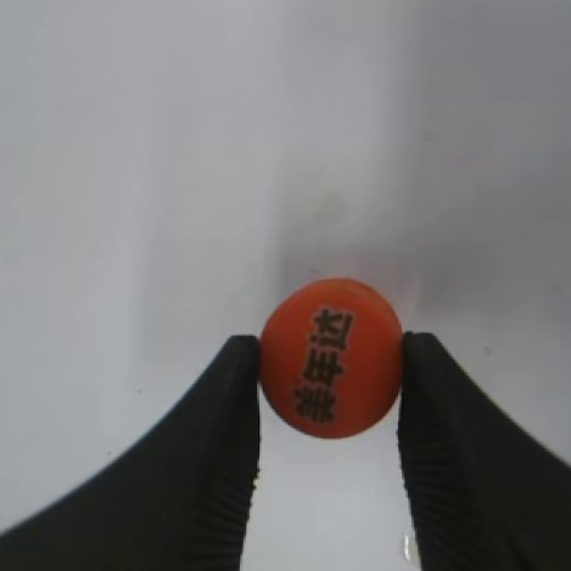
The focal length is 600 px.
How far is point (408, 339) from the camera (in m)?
0.114
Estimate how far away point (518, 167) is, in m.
0.146
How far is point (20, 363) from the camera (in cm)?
16.9
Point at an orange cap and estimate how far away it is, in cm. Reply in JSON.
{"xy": [331, 340], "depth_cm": 11.1}
